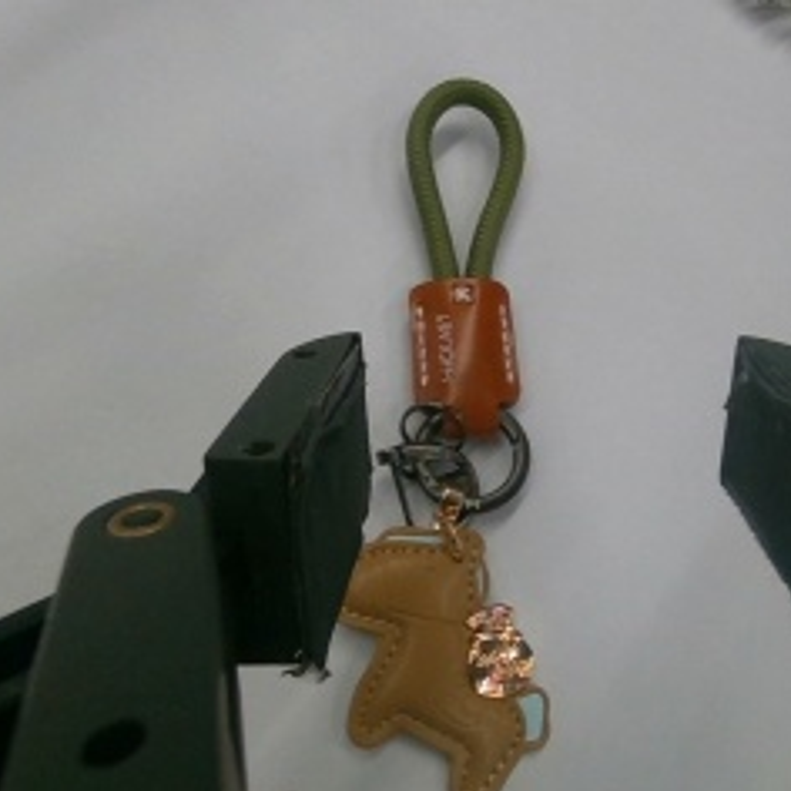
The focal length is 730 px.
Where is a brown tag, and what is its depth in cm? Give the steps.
Position in the image: (460, 310)
Edge pixels: (461, 279), (468, 429)
Span in pixels = √((468 - 461)² + (429 - 279)²) = 150 px
Actual span ≈ 3.8 cm
Distance = focal length × actual span / span in pixels = 730 × 3.8 / 150 = 18.5 cm
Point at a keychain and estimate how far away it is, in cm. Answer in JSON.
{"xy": [447, 692], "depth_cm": 15.0}
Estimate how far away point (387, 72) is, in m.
0.219
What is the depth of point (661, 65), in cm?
24.3
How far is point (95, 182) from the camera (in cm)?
18.7
